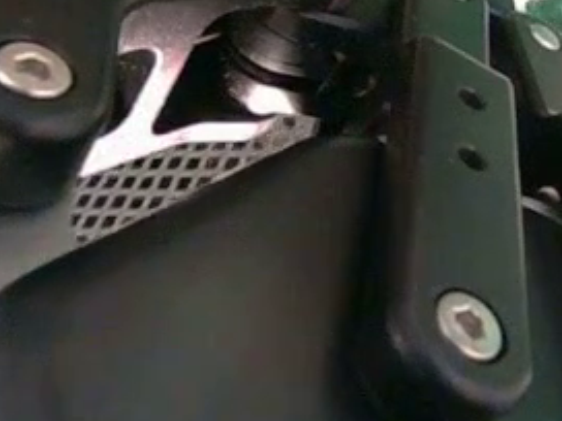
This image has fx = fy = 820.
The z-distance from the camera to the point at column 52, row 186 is 8.0 centimeters.
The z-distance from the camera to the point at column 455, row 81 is 9.6 centimeters.
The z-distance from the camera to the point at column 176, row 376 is 6.4 centimeters.
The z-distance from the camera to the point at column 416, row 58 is 9.8 centimeters.
